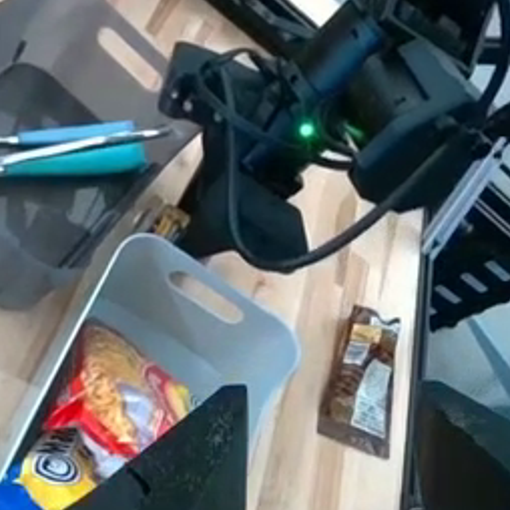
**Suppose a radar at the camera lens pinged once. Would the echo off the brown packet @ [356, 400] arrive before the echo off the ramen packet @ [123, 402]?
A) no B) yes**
A

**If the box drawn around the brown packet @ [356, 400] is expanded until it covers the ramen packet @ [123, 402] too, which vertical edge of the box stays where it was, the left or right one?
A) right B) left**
A

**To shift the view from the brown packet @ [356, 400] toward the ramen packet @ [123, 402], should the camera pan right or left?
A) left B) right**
A

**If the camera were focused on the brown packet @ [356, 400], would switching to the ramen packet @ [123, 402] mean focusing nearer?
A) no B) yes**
B

